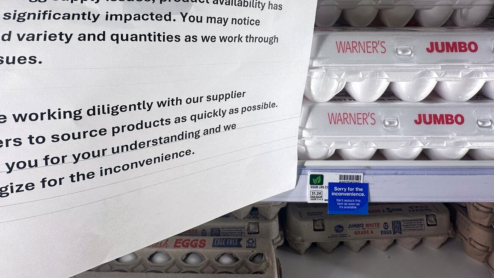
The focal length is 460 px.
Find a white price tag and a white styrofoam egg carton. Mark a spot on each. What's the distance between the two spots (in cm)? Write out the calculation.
White price tag: pixel (324, 181), depth ~ 51.6 cm
White styrofoam egg carton: pixel (433, 130), depth ~ 51.5 cm
Gap in the image plane ~ 13.6 cm
Depth gap = 51.6 - 51.5 = 0.1 cm
Distance = sqrt(gap in the image plane**2 + depth gap**2) = sqrt(13.6**2 + 0.1**2) = 13.6 cm
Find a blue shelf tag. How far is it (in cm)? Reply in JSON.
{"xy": [348, 198], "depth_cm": 50.9}
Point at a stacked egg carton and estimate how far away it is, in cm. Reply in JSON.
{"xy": [367, 226], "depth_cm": 82.3}
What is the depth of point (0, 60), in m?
0.343
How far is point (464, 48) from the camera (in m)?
0.501
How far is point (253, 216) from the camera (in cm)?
81.6
